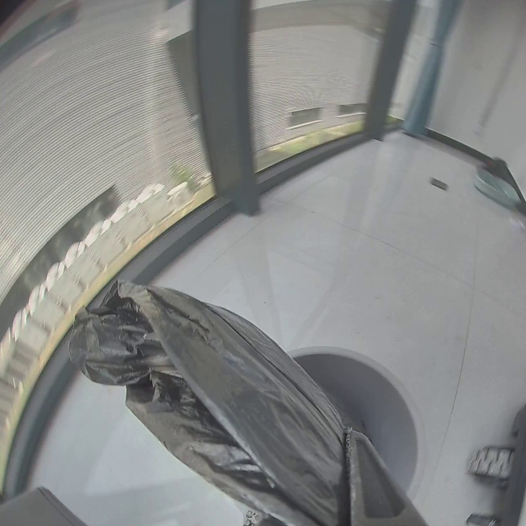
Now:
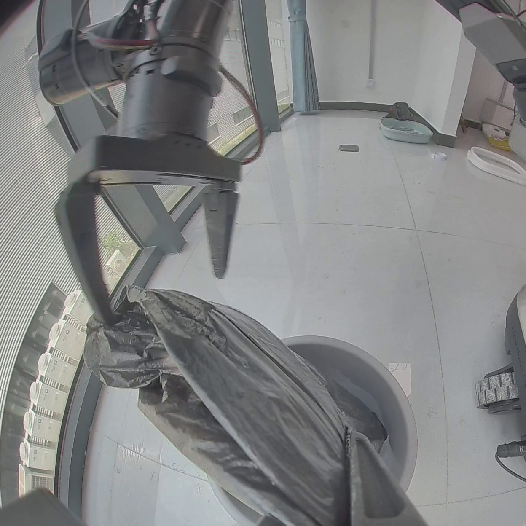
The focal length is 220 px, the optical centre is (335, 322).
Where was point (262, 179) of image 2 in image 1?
[346, 178]
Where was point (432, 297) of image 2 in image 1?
[465, 355]
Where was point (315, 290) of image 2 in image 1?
[363, 304]
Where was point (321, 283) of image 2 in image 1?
[371, 301]
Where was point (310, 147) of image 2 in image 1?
[402, 168]
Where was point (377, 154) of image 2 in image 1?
[460, 200]
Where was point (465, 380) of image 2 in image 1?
[464, 444]
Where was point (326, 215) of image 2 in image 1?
[397, 239]
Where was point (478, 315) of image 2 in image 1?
[499, 389]
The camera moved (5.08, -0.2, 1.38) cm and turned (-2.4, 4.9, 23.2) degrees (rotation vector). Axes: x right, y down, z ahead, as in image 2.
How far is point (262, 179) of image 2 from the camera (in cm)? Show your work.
In image 1: (346, 178)
Lens distortion: too large to triangulate
Depth ~ 92.2 cm
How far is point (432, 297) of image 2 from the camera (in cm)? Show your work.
In image 1: (465, 355)
Lens distortion: too large to triangulate
Depth ~ 57.5 cm
